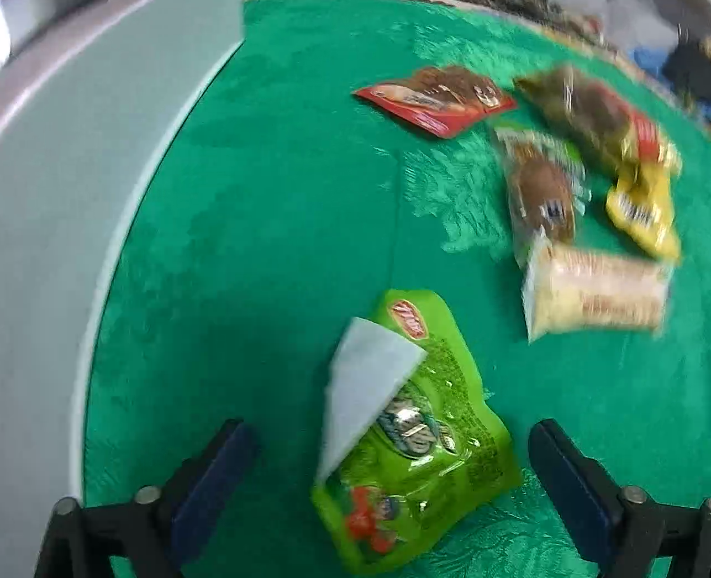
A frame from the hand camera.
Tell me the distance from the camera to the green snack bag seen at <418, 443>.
9.2 centimetres
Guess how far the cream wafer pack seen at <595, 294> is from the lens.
11.2 centimetres
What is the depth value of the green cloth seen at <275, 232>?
14.5 centimetres
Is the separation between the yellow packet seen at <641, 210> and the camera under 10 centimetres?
no
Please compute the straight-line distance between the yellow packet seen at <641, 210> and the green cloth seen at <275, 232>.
21.0 centimetres
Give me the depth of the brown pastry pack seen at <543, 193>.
14.0 centimetres
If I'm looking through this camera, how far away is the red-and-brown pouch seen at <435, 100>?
18.8 centimetres
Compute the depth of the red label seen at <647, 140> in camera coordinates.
13.5 centimetres
